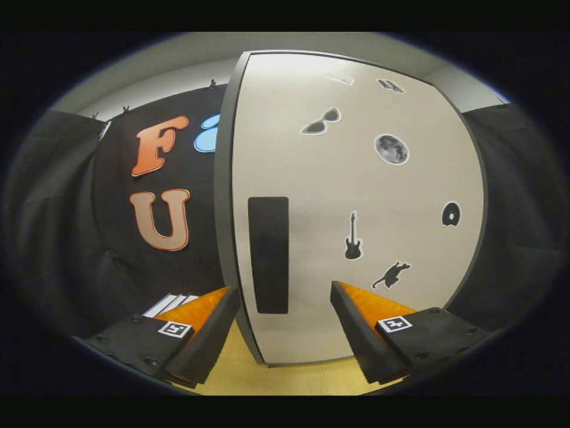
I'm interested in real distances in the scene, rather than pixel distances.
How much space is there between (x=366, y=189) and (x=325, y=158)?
0.175 ft

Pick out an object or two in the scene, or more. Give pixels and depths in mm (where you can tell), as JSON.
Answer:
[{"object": "black vertical handle", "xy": [269, 254]}, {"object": "pale cabinet", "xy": [349, 196], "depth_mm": 181}]

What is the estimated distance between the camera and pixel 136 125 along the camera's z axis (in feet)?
2.280

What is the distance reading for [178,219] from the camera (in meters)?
0.644

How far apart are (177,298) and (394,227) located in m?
0.548

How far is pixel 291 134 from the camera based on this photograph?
0.175 m

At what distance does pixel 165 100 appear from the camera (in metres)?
0.717

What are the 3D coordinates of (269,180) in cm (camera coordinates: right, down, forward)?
(-1.4, -3.6, 18.0)

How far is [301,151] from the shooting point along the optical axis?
0.579 ft

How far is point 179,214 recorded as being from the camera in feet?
2.110

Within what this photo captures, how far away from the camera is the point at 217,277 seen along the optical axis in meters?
0.655

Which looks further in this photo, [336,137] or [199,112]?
[199,112]

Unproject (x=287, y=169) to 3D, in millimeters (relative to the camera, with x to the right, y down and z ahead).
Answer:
(2, -48, 179)

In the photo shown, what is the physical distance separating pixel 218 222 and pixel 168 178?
60.8cm

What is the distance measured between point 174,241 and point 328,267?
658 mm

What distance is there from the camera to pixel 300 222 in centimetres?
18.5

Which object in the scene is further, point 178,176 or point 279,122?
point 178,176
